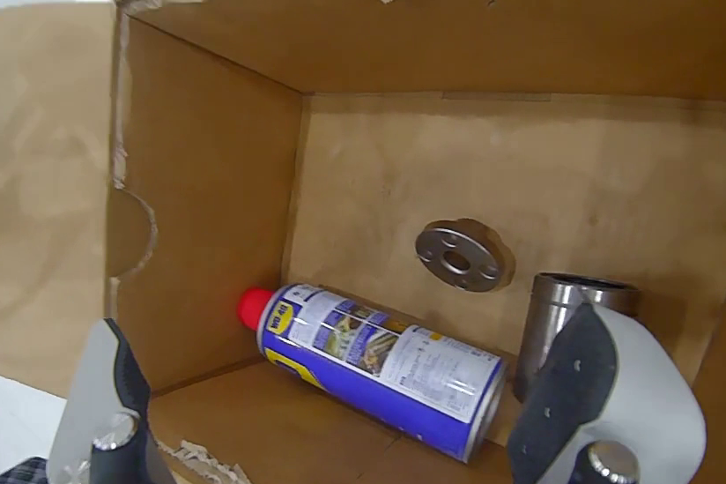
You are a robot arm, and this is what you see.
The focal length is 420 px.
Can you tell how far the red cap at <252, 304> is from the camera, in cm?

32.9 centimeters

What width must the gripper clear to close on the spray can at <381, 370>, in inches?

2.5 inches

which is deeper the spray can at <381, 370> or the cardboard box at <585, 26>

The spray can

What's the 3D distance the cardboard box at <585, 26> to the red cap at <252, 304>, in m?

0.264 meters

